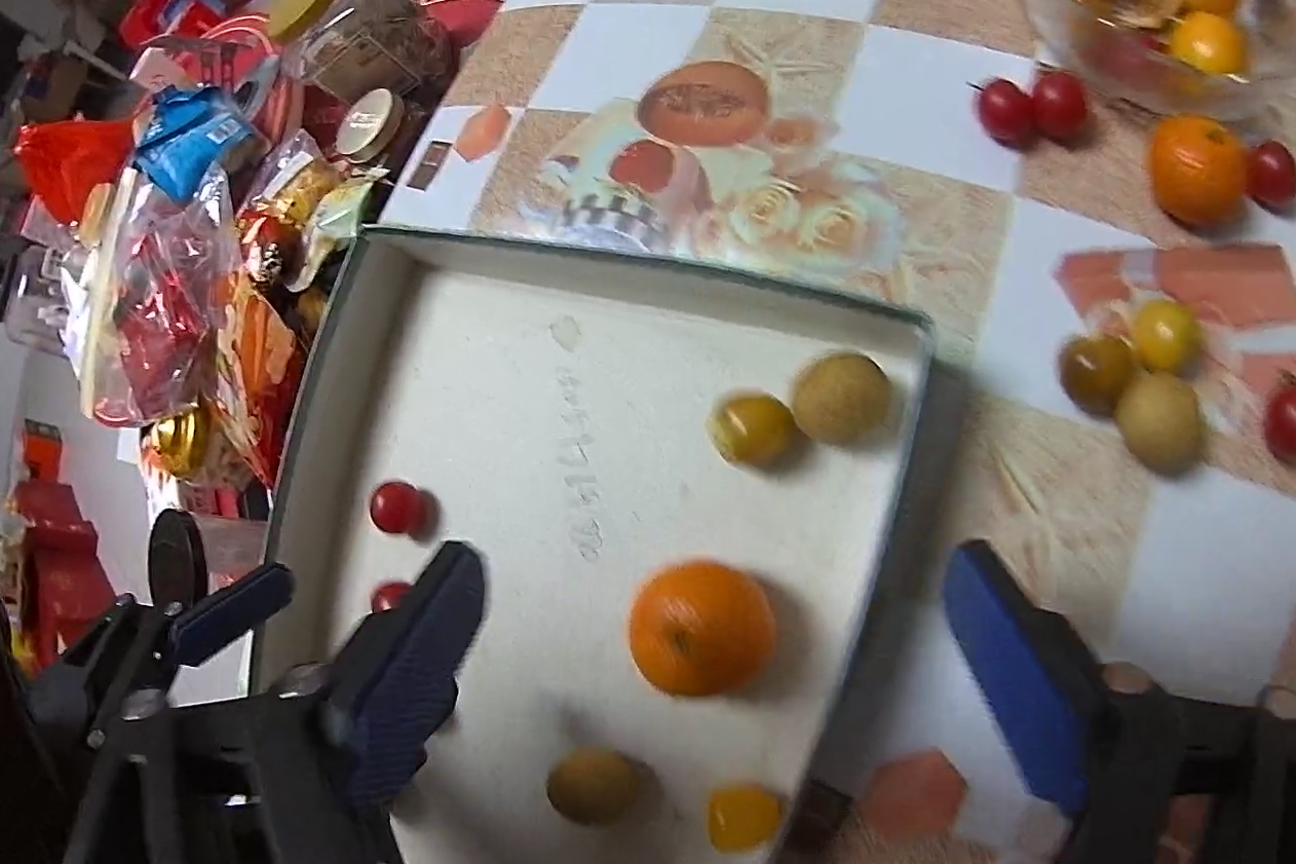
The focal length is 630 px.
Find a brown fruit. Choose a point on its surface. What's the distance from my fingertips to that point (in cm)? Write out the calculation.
Where the fingertips would meet: at (718, 553), depth ~ 12.9 cm
Brown fruit: at (839, 398), depth ~ 15.9 cm
Ahead = object depth - fingertip depth = 15.9 - 12.9 = 3.0 cm
Right of the fingertips ~ 3.1 cm
Down from the fingertips ~ -3.2 cm
Distance = sqrt(ahead**2 + right**2 + down**2) = sqrt(3.0**2 + 3.1**2 + (-3.2)**2) = 5.4 cm
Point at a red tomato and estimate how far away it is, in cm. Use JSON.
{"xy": [1004, 106], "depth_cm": 17.2}
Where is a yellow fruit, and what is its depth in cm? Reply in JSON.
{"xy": [1165, 329], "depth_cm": 14.0}
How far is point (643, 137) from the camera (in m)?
0.225
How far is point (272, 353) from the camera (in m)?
0.386
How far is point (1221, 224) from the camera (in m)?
0.155
